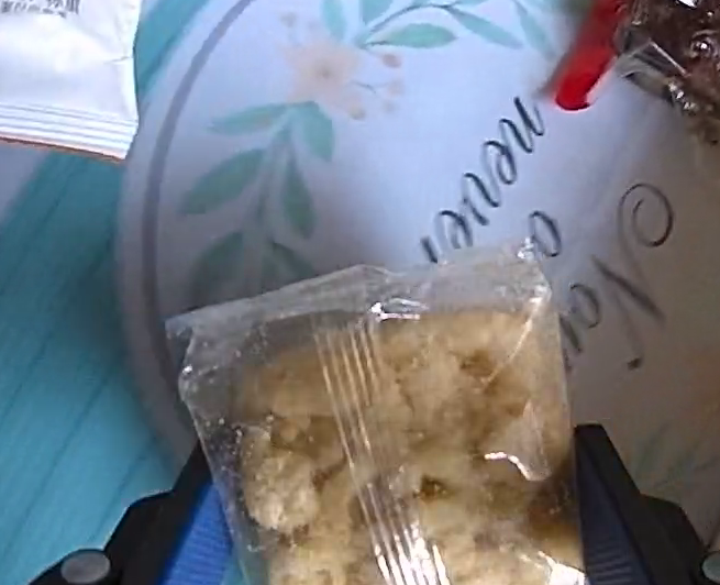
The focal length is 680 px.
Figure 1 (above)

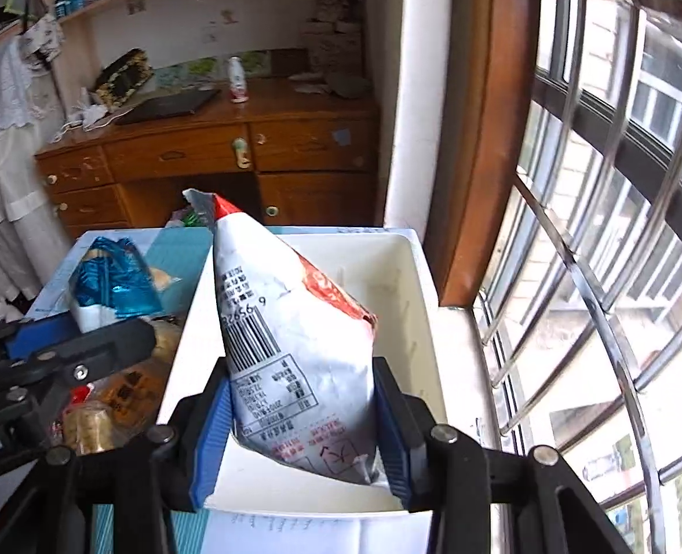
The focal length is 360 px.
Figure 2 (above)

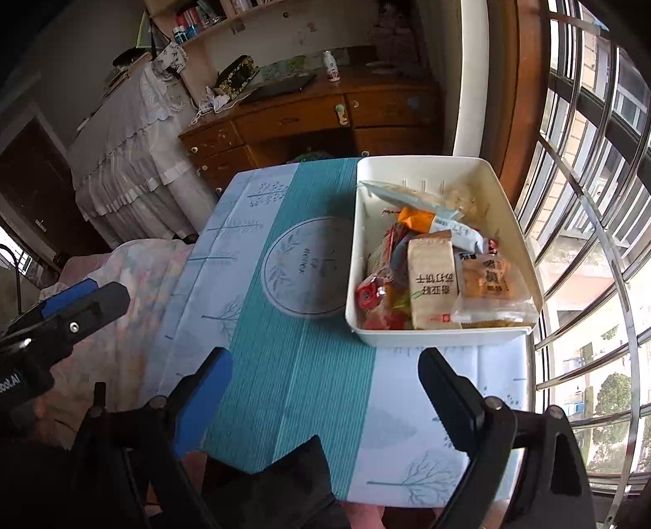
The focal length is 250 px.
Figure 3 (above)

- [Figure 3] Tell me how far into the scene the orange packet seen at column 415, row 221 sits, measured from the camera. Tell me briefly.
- 30.8 centimetres from the camera.
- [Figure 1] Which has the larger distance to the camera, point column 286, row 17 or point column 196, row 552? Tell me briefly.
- Point column 286, row 17 sits farther back.
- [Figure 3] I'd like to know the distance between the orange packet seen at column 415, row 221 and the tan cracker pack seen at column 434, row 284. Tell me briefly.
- Just about 9.2 centimetres.
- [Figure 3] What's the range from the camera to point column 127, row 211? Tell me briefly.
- 129.1 centimetres or so.
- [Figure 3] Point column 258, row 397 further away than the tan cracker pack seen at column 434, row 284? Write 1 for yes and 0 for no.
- 1
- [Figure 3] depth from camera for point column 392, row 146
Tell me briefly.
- 92.4 centimetres.
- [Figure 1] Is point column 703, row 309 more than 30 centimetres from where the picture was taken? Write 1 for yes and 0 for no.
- 0
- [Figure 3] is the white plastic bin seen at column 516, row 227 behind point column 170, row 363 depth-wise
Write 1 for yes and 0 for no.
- 0
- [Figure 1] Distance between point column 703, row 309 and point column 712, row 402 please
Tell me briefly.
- 2.6 centimetres or so.
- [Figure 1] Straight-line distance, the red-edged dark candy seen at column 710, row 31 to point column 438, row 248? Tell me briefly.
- Roughly 9.5 centimetres.
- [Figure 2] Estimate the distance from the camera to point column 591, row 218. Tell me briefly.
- The camera is 39.6 centimetres from point column 591, row 218.
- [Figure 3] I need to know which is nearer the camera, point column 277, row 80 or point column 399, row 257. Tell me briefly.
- Point column 399, row 257, I think.
